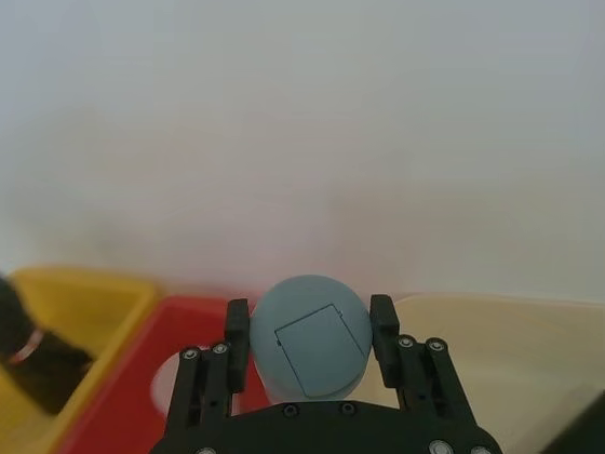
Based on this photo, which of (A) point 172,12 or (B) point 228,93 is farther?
(B) point 228,93

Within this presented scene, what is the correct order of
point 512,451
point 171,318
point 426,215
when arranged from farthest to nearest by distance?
point 171,318, point 512,451, point 426,215

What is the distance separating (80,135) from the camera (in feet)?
1.03

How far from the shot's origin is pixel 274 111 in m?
0.26

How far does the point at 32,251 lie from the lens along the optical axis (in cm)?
44.2

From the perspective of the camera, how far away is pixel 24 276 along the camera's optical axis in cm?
43.3

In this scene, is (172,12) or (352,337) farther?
(172,12)

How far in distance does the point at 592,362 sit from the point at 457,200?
17.7 cm

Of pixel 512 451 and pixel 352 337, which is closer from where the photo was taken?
pixel 352 337

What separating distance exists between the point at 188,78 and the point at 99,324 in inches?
12.03

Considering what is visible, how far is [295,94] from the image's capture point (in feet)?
0.80

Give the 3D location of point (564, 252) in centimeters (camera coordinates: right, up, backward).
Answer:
(16.4, -1.6, -26.8)

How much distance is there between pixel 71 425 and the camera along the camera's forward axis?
29.7 centimetres

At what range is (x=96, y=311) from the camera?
430mm

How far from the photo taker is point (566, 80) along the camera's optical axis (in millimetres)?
200

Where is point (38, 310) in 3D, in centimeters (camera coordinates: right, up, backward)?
(-28.4, -9.0, -44.8)

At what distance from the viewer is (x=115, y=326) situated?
1.436 feet

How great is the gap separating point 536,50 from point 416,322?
0.21m

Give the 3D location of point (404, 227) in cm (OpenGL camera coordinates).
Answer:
(6.9, 0.0, -29.1)

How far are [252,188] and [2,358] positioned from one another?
0.24 m

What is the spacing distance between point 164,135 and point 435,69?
0.18m

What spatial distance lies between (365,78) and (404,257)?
0.14 meters

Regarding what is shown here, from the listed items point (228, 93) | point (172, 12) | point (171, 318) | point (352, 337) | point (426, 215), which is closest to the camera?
point (352, 337)
